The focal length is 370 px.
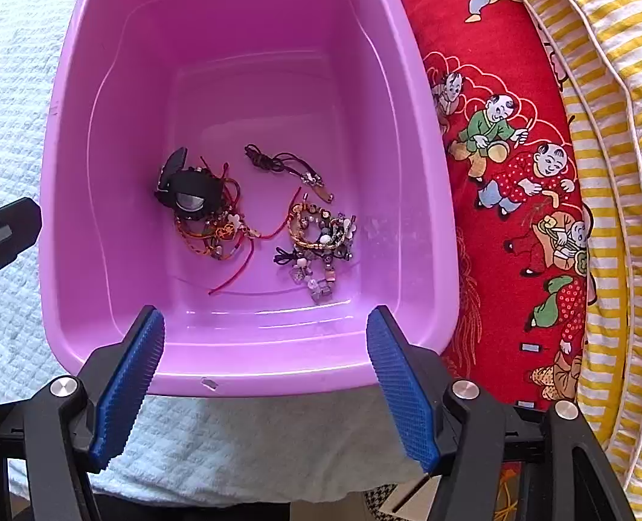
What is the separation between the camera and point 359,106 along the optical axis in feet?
1.088

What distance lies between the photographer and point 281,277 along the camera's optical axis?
1.249 ft

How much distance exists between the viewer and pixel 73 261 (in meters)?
0.211

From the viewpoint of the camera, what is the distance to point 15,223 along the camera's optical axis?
0.303 feet

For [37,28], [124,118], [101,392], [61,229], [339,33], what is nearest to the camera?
[101,392]

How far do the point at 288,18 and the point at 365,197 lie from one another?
211 millimetres

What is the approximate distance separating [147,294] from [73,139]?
0.520ft

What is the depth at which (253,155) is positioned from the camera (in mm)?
378

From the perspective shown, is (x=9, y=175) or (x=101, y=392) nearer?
(x=101, y=392)

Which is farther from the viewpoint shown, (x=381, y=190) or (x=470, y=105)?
(x=381, y=190)

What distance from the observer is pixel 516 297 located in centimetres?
21.1

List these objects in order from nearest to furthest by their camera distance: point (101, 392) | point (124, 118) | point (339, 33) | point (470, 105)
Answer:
1. point (101, 392)
2. point (470, 105)
3. point (124, 118)
4. point (339, 33)

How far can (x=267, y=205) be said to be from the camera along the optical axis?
384 millimetres

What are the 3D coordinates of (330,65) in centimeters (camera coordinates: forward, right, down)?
(39.4, 1.7, -22.7)

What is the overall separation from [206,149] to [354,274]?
0.689 feet

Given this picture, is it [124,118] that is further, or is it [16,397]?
[16,397]

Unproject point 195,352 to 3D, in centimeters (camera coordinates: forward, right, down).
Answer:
(23.4, -8.2, 6.3)

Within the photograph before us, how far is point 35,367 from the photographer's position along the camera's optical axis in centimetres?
35.7

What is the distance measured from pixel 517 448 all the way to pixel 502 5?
0.880 feet

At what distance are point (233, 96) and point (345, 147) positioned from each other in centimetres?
14.3

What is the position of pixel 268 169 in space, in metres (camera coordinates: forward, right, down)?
(0.386, -0.055, -0.097)

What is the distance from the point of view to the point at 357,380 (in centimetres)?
19.4

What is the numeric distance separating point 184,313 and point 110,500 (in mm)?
287
